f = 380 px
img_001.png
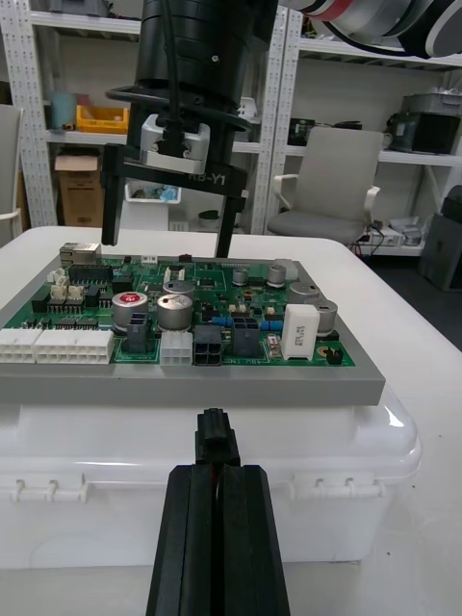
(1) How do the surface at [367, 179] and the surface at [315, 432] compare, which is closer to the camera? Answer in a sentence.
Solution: That would be the surface at [315, 432].
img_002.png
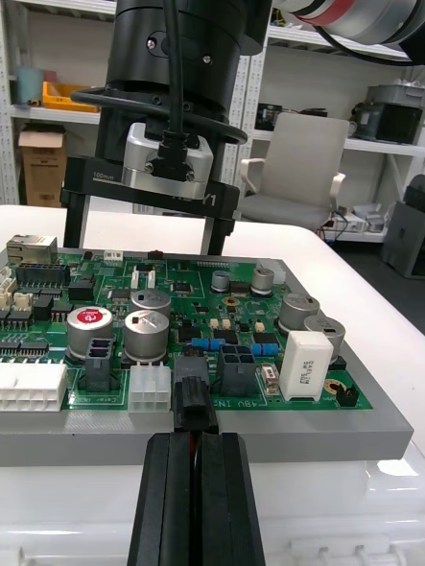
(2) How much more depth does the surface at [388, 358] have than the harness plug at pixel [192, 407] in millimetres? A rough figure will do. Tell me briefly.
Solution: Looks like 332 mm.
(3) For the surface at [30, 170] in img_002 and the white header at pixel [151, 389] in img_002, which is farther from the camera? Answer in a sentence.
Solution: The surface at [30, 170] in img_002 is farther.
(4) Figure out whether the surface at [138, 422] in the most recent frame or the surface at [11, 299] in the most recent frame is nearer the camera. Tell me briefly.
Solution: Closer: the surface at [138, 422] in the most recent frame
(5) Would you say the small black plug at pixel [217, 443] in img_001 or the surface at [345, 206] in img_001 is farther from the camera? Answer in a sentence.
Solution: The surface at [345, 206] in img_001 is further away.
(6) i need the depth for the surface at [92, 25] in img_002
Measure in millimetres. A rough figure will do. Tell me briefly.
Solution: Around 2251 mm.
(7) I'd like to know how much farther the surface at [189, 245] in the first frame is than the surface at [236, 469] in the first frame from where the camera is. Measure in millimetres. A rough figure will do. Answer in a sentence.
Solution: The gap is 685 mm.
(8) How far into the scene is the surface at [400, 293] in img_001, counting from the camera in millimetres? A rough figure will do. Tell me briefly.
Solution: Estimated at 2370 mm.
